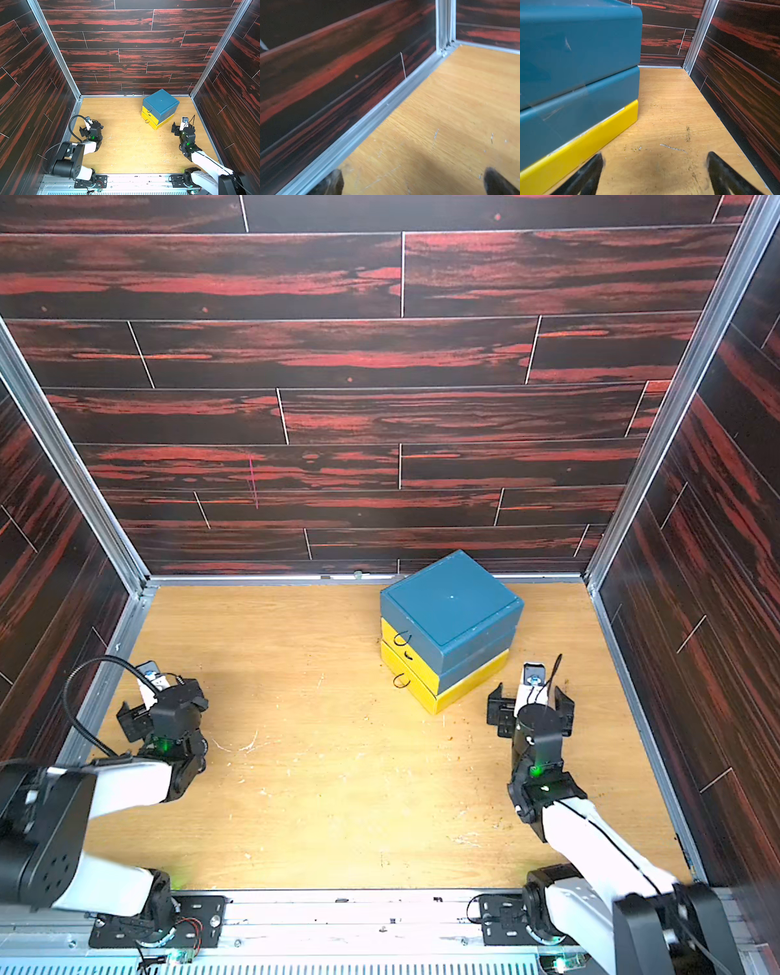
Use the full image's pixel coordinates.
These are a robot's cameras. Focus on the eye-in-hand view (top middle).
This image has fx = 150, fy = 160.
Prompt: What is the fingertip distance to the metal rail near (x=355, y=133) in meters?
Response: 0.24

